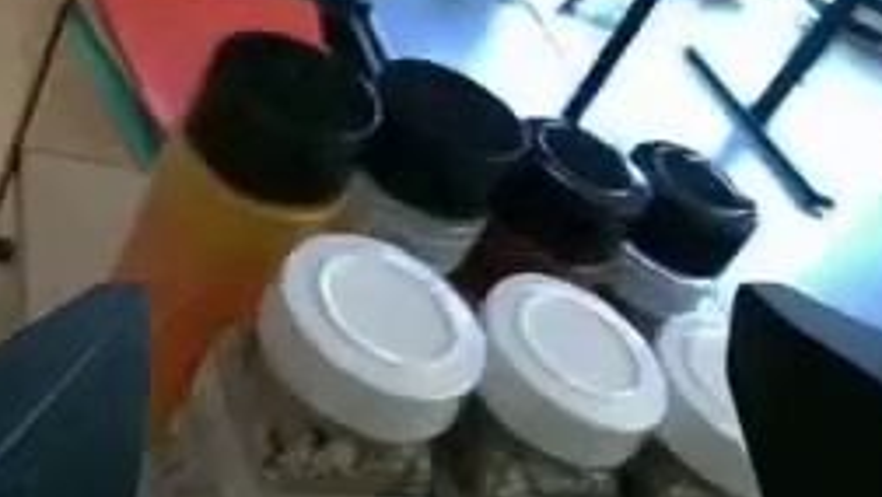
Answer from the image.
Does a 10 cm opening suffice to grasp the pale lid near column 369, row 334 across its width?
Options: No | Yes
-> Yes
